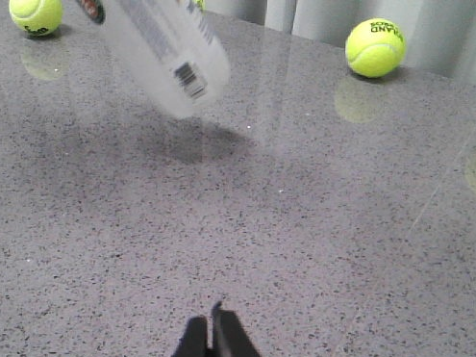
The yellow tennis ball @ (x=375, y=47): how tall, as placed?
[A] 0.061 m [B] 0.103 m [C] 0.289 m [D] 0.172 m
[A] 0.061 m
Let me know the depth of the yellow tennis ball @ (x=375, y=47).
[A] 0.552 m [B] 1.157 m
[A] 0.552 m
